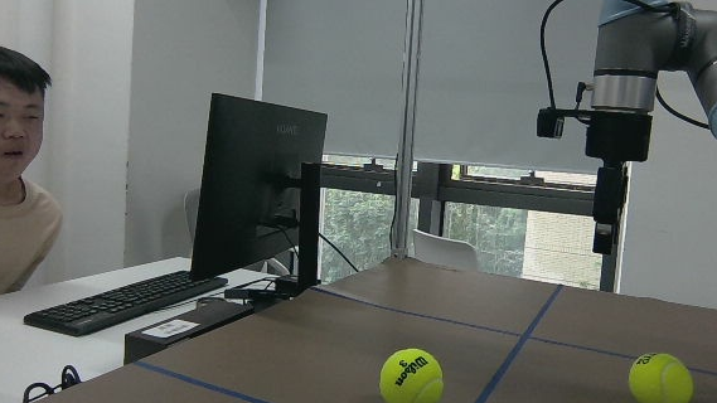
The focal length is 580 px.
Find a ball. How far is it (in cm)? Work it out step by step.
Pixel: (411, 377)
Edge pixels: (379, 381), (442, 381)
Apparent span = 442 - 379 = 63 px
True span ~ 6.7 cm
Depth = focal length * true span / apparent span = 580 * 6.7 / 63 = 61.7 cm
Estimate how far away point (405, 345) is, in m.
0.836
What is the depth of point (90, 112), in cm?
222.6
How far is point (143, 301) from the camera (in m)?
1.223
